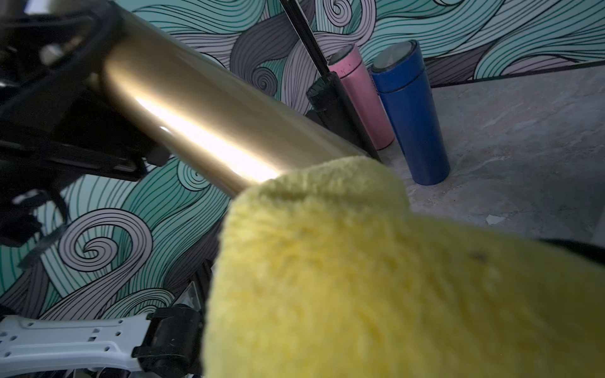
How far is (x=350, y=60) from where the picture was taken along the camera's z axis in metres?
0.410

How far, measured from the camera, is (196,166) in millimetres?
123

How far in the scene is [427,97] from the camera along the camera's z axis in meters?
0.303

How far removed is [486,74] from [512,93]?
10.7 centimetres

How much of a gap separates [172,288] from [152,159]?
2.047 ft

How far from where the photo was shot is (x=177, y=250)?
64.3 centimetres

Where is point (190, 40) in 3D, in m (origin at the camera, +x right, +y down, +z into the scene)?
(-0.316, -0.366, 0.569)

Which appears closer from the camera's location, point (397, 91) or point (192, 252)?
point (397, 91)

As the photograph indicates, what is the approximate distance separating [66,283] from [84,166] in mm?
592

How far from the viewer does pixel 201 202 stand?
0.657 m

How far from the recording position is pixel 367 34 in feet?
2.014

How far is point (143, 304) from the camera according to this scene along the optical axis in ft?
2.022

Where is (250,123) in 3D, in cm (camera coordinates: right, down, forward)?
(-3.1, -3.2, 11.4)

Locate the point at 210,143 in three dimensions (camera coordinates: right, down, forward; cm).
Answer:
(-5.2, -2.2, 11.4)

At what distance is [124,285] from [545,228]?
2.906ft

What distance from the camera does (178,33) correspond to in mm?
551

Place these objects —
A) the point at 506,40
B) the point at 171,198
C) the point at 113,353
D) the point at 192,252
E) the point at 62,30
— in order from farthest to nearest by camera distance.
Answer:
the point at 192,252, the point at 171,198, the point at 506,40, the point at 113,353, the point at 62,30

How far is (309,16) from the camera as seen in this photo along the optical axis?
0.694 meters

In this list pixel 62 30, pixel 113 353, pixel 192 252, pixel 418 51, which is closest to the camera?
pixel 62 30

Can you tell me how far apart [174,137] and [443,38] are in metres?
0.629

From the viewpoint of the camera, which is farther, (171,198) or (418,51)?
(171,198)

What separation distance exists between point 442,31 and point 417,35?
57 mm

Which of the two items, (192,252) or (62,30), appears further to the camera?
(192,252)
